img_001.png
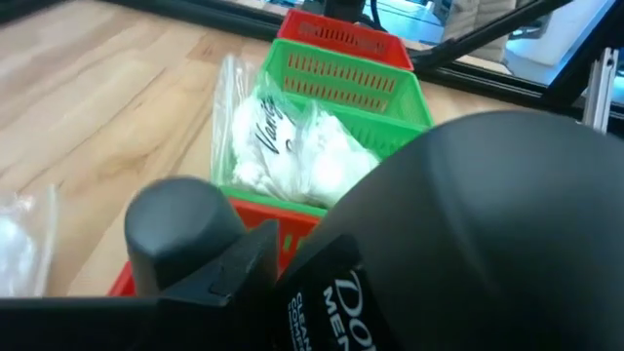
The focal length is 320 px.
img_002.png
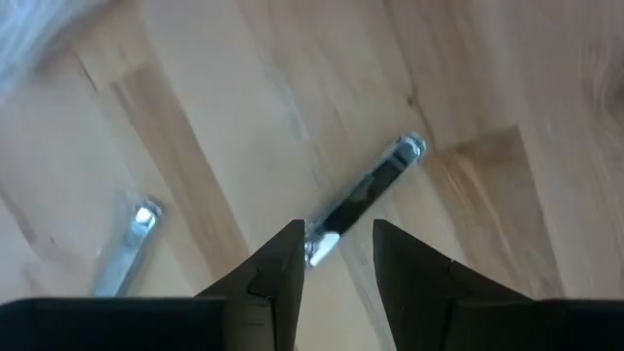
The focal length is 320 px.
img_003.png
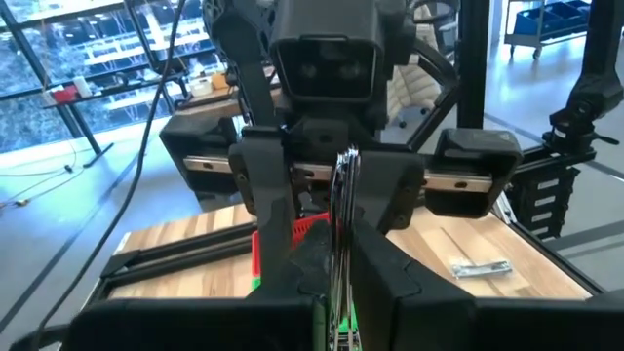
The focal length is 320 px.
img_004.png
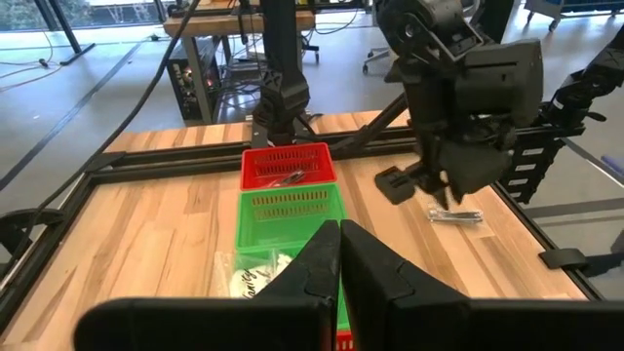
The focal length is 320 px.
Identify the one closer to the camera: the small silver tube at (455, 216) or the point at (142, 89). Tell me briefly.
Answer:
The small silver tube at (455, 216) is in front.
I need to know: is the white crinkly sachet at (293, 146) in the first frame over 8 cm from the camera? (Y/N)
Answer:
Y.
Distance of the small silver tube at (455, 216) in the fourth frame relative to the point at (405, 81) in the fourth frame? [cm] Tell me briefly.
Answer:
I get 25.8 cm.
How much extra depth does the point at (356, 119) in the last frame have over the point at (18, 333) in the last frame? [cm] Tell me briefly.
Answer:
Roughly 38.0 cm farther from the camera.
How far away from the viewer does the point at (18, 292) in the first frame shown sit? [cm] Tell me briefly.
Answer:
That's 14.0 cm.
